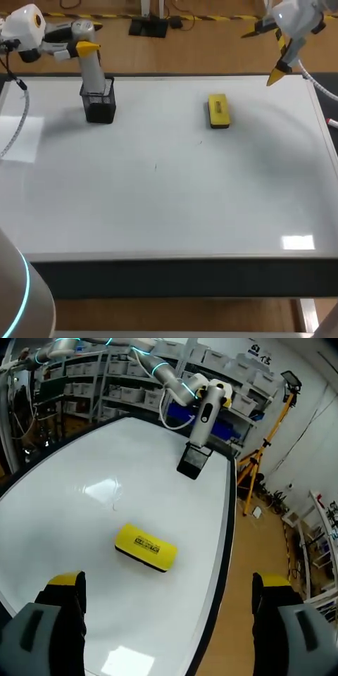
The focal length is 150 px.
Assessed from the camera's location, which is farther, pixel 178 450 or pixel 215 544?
pixel 178 450

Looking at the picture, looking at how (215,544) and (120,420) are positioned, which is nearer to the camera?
(215,544)

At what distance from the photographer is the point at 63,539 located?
0.23 m

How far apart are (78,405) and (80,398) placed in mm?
176

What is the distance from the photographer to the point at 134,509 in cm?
32.7

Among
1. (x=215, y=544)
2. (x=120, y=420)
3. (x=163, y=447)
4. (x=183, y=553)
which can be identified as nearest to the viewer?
(x=183, y=553)

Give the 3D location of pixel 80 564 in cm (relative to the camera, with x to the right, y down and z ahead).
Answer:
(-15.9, 10.2, 21.5)

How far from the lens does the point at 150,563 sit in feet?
0.78

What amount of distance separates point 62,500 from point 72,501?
3.0 cm

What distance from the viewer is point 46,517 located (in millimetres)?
243

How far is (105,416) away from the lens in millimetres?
2017

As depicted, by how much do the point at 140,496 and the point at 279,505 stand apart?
8.880ft

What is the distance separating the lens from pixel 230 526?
0.38 meters

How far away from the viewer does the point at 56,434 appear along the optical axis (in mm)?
1318

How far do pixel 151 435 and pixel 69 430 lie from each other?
2.29 meters

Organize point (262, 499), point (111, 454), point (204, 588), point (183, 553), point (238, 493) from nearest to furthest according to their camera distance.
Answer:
1. point (204, 588)
2. point (183, 553)
3. point (111, 454)
4. point (238, 493)
5. point (262, 499)

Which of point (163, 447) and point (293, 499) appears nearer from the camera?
point (163, 447)

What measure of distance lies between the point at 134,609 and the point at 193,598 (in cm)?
10.9

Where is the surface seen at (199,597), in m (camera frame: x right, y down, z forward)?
(0.058, 0.172, 0.239)

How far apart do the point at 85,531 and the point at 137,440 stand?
41.2cm

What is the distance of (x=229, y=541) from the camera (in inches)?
13.65

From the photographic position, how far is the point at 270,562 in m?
1.34

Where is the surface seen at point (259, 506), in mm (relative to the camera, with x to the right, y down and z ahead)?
(1375, -12, 1942)
